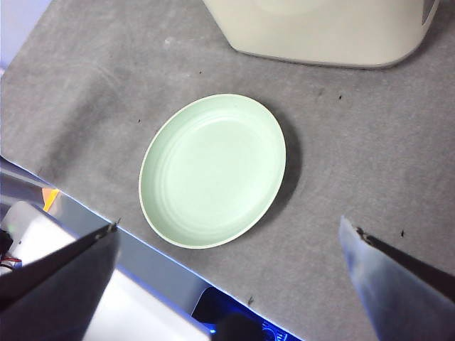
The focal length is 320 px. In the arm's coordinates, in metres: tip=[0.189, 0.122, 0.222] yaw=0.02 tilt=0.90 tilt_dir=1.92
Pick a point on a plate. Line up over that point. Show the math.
Plate: at (212, 170)
Going straight down, the gripper lands at: (315, 289)
Offset right in the picture ≈ -0.111 m
Offset up in the picture ≈ 0.145 m
Picture right, in the arm's axes = (cos(yaw), sin(yaw)) = (cos(0.02), sin(0.02)) = (1.000, 0.020)
Picture up, in the arm's axes = (-sin(yaw), cos(yaw)) = (-0.020, 1.000)
Move = offset right × picture right + offset up × picture up = -0.111 × (1.000, 0.020) + 0.145 × (-0.020, 1.000) = (-0.114, 0.143) m
Goal = tip + move = (0.189, 0.122) + (-0.114, 0.143) = (0.075, 0.265) m
Length of the move = √((-0.114)² + 0.143²) = 0.183 m
Lined up to begin with (within 0.02 m)? 0.183 ≥ 0.02, so no
